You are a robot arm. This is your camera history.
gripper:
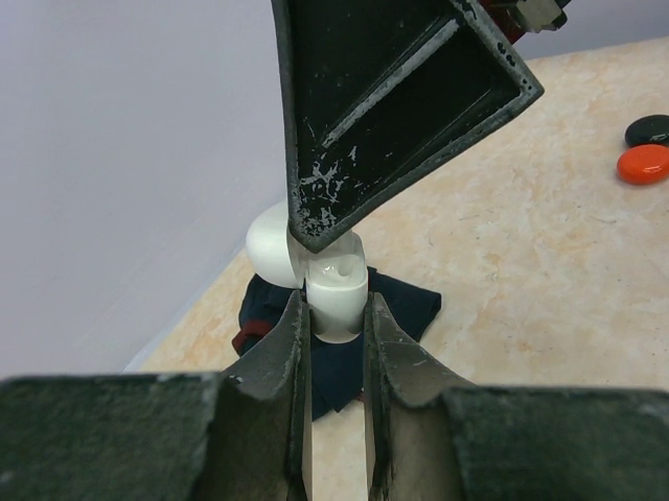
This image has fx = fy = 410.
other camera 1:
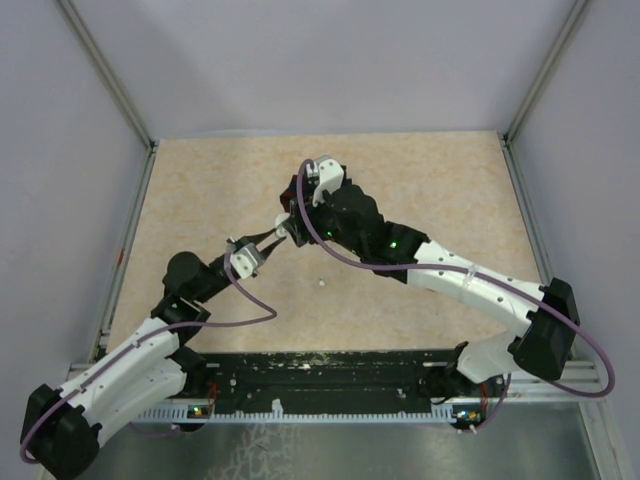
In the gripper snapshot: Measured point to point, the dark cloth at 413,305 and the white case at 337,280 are 305 mm apart.
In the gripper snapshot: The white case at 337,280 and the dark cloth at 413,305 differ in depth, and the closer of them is the white case.
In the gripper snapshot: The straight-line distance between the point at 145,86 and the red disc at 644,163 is 628 mm.
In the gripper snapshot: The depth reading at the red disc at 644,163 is 409 mm.
